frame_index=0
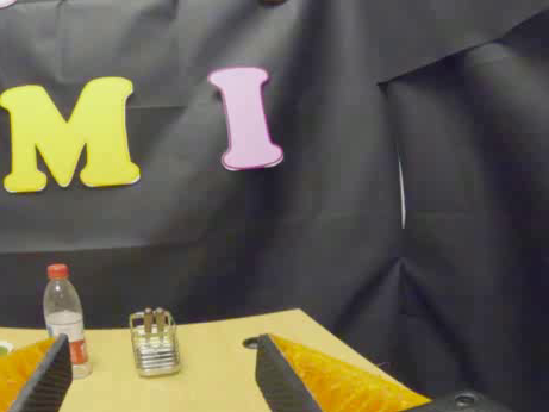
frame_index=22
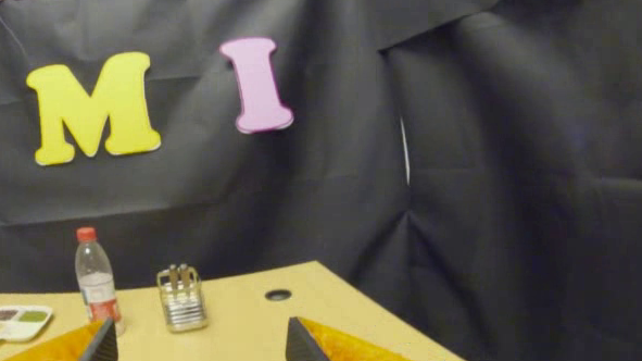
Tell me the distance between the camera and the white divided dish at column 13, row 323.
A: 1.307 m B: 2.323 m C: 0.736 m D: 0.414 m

D

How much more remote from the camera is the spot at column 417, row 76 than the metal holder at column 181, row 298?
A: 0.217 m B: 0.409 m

B

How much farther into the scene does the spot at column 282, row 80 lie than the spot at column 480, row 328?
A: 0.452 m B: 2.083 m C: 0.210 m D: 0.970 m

C

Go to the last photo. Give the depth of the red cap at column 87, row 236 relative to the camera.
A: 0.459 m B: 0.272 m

A

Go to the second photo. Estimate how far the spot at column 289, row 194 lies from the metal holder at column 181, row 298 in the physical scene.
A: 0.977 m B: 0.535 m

B

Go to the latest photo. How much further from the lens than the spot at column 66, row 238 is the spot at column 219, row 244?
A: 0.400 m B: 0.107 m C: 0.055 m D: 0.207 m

D

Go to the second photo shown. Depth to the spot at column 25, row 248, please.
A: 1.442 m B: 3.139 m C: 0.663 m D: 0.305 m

C

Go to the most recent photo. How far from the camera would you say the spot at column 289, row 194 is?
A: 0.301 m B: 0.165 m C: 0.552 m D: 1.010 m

D

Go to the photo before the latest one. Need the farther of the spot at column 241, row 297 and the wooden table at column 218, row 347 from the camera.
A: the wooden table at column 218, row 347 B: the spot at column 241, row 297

B

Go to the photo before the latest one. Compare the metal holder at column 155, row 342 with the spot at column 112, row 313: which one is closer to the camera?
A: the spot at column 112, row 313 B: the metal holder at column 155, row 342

B

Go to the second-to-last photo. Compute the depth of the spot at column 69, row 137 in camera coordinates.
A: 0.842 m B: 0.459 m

A

